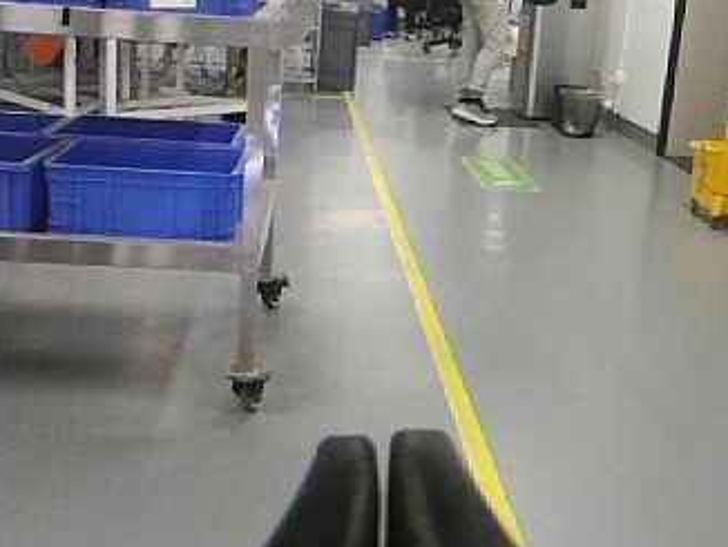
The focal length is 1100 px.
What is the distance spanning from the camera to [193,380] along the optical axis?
2.632 m

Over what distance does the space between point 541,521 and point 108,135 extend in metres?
1.478

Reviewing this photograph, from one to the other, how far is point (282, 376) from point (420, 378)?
0.342m

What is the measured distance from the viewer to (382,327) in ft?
10.110

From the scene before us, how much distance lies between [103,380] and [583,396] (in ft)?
3.776

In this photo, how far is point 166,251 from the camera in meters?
2.335

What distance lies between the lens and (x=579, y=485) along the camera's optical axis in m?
2.255

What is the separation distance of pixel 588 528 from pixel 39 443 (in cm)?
110.2

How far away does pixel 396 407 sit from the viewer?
8.391 ft

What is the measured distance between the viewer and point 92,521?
1994 millimetres

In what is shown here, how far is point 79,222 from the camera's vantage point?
2.371m

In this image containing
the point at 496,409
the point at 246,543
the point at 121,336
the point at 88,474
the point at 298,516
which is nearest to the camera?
the point at 298,516

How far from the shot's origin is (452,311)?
3.254 m

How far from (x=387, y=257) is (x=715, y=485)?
1.656 meters

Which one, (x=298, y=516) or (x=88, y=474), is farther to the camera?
(x=88, y=474)

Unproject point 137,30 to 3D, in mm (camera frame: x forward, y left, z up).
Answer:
(2184, 448, 483)

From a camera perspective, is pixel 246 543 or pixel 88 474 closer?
pixel 246 543

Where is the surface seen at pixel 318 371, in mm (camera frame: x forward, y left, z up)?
(2735, 111, -243)

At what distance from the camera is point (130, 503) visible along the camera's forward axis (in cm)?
206.4

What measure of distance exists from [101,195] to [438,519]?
233.7 centimetres

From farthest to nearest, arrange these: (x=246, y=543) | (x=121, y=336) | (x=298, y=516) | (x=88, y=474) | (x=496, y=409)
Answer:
(x=121, y=336) → (x=496, y=409) → (x=88, y=474) → (x=246, y=543) → (x=298, y=516)

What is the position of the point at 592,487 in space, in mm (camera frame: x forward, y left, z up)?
(2248, -465, -434)
